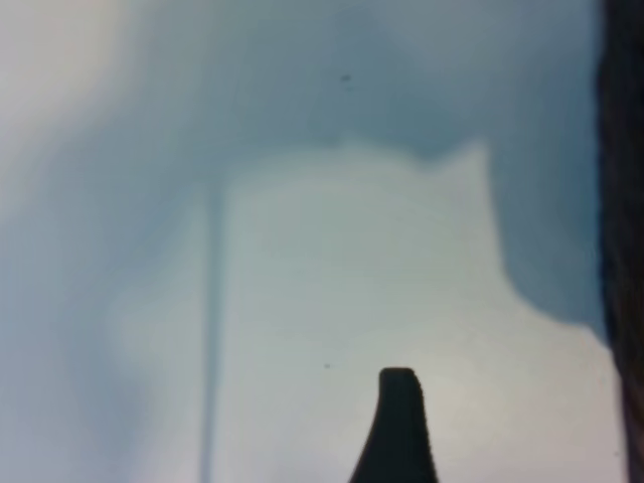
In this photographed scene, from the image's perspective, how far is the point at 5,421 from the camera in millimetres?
209

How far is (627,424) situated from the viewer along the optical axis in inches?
7.05

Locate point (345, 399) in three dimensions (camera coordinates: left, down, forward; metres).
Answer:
(-0.006, 0.062, 0.188)

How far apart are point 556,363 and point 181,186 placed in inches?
5.60

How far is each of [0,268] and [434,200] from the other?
16.1 cm

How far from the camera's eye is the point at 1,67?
0.596ft

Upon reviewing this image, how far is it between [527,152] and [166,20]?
0.125 meters

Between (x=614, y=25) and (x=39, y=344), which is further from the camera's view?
(x=39, y=344)

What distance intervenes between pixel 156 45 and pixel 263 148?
0.049m

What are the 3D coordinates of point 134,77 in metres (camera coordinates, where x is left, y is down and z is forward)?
(0.066, -0.051, 0.177)

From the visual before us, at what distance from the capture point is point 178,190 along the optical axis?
0.596 feet

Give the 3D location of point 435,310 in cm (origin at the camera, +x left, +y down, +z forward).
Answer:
(-3.7, 2.8, 17.9)

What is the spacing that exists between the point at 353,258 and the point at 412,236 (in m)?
0.021

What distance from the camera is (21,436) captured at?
21.0 centimetres

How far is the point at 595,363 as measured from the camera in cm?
17.6

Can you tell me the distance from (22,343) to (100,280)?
4.4 centimetres

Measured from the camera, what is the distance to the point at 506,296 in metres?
0.175

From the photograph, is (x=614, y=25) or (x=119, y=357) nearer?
(x=614, y=25)

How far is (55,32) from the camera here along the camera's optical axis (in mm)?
177

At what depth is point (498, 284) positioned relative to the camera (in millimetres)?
175
